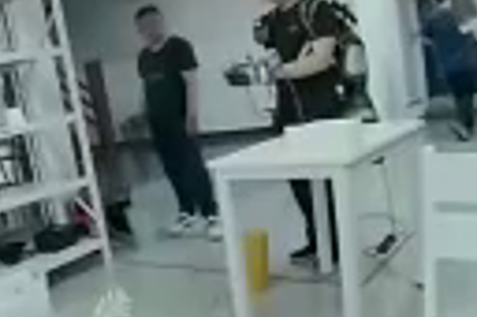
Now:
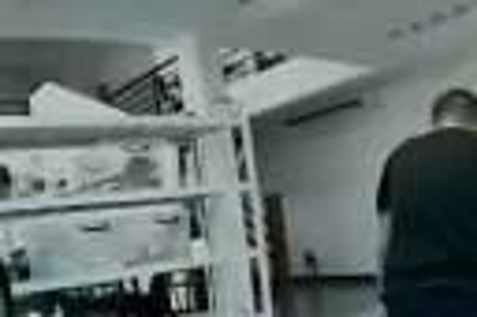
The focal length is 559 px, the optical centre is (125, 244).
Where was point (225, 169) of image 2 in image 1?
[36, 35]
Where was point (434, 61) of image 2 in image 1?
out of view
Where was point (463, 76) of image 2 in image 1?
out of view
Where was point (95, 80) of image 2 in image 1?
out of view
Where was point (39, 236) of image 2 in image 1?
out of view
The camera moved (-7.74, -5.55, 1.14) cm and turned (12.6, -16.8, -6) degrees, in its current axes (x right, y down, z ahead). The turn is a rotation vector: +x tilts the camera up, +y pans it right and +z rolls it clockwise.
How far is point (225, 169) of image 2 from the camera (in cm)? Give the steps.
In image 1: (36, 35)
Lens distortion: too large to triangulate
Estimated depth ≈ 378.8 cm
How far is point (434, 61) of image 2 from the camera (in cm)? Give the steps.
In image 1: out of view, so can't triangulate
Estimated depth ≈ 521.6 cm
